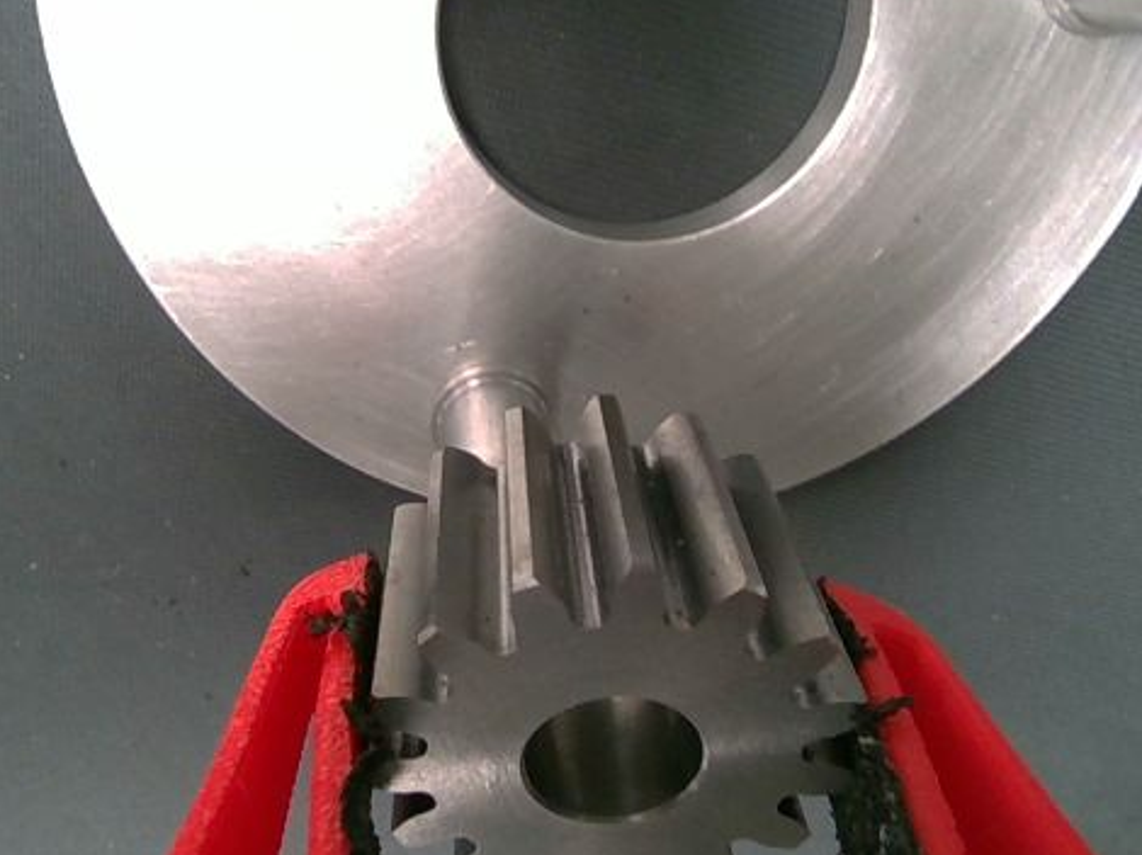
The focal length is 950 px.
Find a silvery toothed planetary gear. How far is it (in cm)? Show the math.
Position in the image: (618, 683)
Opposite edges: (382, 625), (853, 677)
Apparent size = sqrt((853 - 382)^2 + (677 - 625)^2) = 474 px
Real size: about 3.9 cm
Depth = focal length * real size / apparent size = 950 * 3.9 / 474 = 7.8 cm
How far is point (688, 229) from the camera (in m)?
0.119
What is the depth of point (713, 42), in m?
0.113
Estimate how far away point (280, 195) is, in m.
0.111
